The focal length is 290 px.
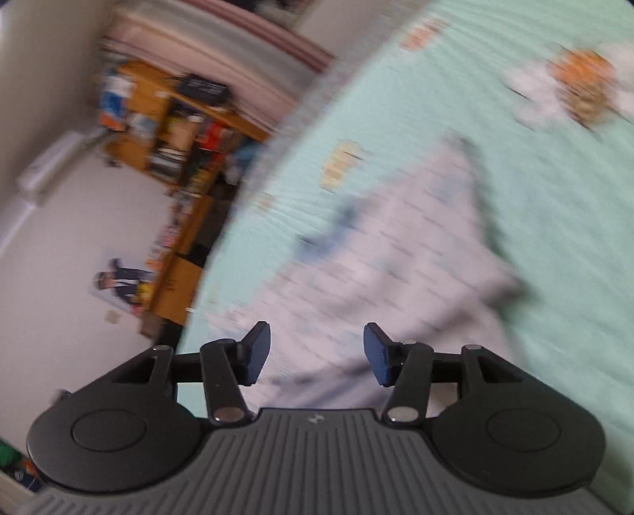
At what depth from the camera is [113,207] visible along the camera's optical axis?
215.1 cm

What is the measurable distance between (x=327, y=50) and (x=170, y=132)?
148.0 cm

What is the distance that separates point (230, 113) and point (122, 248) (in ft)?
4.64

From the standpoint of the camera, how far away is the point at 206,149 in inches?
89.27

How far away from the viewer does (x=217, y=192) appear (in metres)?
2.36

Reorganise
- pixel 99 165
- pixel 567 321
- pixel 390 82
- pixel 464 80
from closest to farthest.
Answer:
pixel 567 321 < pixel 464 80 < pixel 390 82 < pixel 99 165

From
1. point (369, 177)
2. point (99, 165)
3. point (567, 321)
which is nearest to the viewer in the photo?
point (567, 321)

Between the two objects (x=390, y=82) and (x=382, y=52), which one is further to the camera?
(x=382, y=52)

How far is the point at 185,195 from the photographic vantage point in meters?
2.36

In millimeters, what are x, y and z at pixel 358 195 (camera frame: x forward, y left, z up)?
(322, -45, 72)

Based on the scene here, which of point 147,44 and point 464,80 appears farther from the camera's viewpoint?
point 147,44

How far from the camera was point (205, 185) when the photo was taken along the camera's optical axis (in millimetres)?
2152

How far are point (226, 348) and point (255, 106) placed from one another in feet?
8.12

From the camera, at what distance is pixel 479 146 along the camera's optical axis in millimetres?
187

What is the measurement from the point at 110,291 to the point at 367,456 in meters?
2.41

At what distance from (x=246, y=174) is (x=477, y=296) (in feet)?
7.85

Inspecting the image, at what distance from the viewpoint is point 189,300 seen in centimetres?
166.8

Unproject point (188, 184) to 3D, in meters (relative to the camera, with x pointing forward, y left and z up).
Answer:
(2.435, 1.167, 0.688)

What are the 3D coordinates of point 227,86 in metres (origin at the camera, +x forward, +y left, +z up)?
(2.037, 0.736, 1.416)

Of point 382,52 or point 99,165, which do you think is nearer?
point 382,52

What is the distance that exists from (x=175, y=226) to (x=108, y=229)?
0.62m

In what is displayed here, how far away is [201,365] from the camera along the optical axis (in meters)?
0.09

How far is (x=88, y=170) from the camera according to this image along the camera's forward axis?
2.12m
